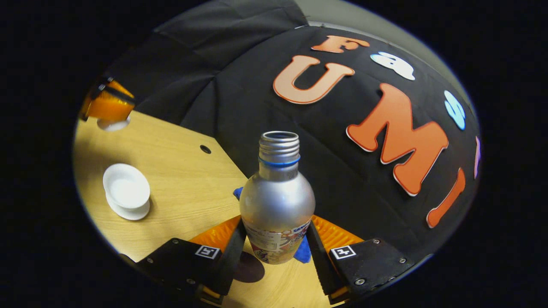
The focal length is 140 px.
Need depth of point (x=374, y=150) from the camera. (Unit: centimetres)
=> 31.8
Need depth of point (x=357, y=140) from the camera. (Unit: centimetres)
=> 34.4
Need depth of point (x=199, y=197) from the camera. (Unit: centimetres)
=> 28.6
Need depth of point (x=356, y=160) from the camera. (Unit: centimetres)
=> 34.7
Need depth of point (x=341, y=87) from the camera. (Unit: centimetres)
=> 38.1
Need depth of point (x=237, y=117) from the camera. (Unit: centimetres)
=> 57.2
